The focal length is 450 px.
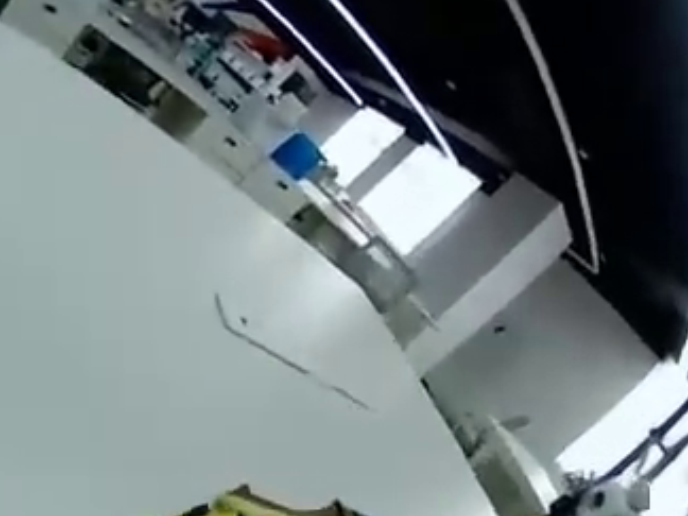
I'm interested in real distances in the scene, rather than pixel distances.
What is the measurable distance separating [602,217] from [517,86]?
1.54 m

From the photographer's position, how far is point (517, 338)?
512.3 centimetres

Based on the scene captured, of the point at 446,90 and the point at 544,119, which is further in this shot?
the point at 446,90

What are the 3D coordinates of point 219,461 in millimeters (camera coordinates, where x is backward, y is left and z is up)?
(-265, 79, -134)

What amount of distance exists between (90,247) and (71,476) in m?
0.22

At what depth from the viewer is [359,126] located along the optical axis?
23.537 feet

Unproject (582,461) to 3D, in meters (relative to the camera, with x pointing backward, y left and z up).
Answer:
(-4.008, -2.729, -2.010)

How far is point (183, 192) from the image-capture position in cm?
65.6

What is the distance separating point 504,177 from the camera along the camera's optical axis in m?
5.37

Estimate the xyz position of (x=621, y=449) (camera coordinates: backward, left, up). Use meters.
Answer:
(-3.853, -3.138, -1.829)

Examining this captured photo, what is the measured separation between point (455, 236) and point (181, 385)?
15.740 ft

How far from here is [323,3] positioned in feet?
17.49

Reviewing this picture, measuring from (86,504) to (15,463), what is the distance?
0.128 ft

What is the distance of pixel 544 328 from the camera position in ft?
16.47

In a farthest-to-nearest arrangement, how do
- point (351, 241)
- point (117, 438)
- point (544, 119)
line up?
1. point (544, 119)
2. point (351, 241)
3. point (117, 438)

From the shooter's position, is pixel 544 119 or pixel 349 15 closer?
pixel 544 119

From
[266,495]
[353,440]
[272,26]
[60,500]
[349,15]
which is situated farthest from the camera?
[272,26]

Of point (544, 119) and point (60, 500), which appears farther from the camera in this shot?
point (544, 119)

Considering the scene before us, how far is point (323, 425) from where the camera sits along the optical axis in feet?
1.46

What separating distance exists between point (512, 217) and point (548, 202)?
0.45m

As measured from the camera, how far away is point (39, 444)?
159 mm

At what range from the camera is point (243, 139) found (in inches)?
91.69

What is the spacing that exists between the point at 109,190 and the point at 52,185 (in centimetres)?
9.5
